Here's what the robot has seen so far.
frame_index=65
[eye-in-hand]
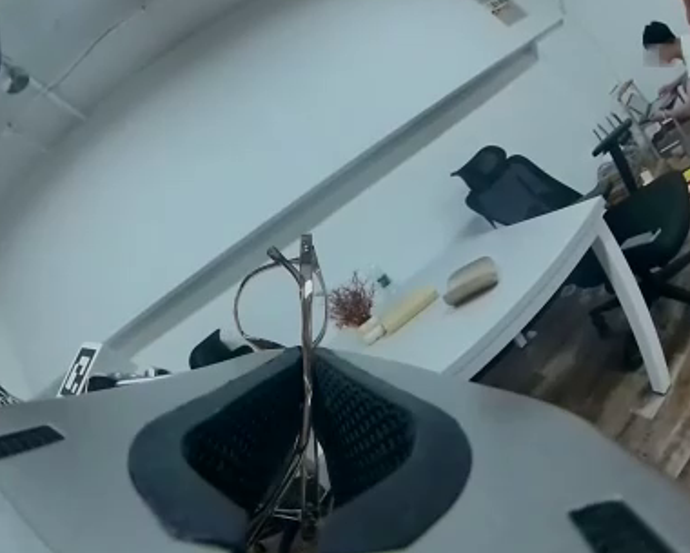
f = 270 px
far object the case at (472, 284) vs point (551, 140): point (551, 140)
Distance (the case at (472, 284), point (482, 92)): 6 feet
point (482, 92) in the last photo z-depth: 5 feet
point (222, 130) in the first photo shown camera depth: 4 feet
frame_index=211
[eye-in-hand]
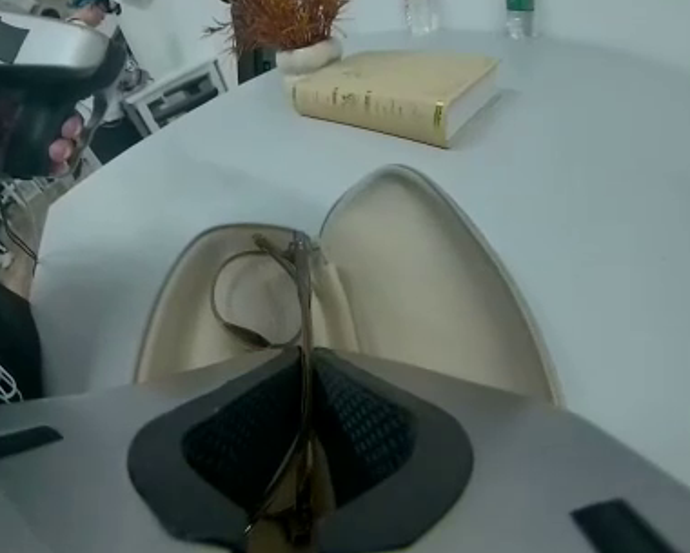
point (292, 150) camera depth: 1 foot
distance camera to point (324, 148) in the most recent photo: 1 foot
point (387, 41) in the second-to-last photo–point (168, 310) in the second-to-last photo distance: 7 feet
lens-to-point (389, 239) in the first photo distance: 5 feet
